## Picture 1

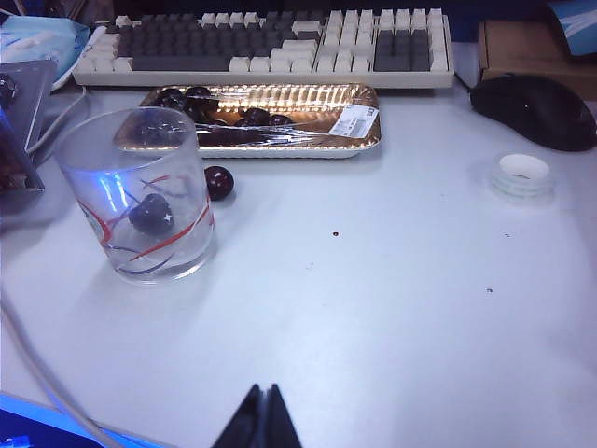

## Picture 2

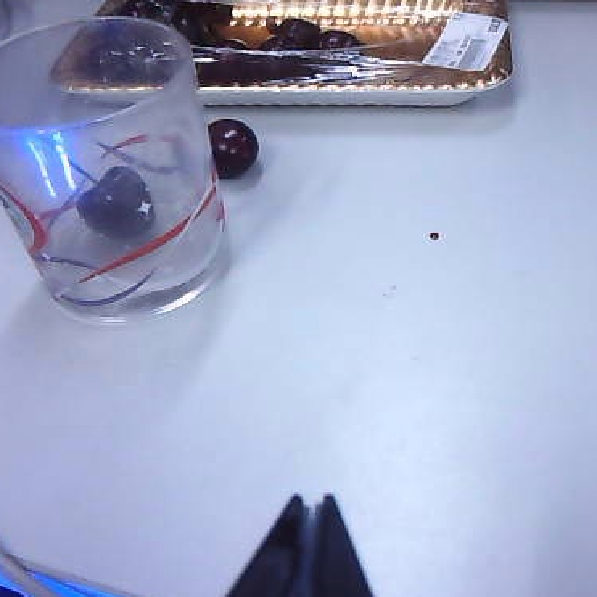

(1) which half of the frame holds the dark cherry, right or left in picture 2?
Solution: left
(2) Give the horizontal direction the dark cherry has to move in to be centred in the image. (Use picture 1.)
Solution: right
